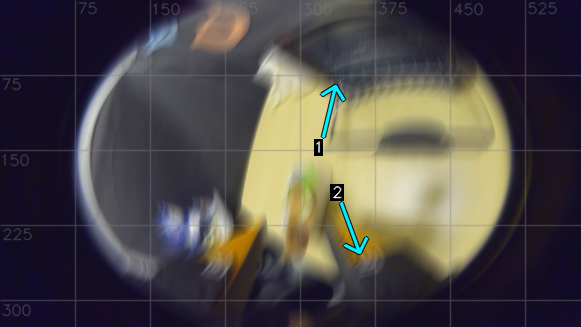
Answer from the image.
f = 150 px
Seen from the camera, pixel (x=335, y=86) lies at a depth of 9.8 inches.
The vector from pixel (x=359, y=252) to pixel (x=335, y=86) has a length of 12.2 inches.
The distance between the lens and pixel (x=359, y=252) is 2.8 inches.
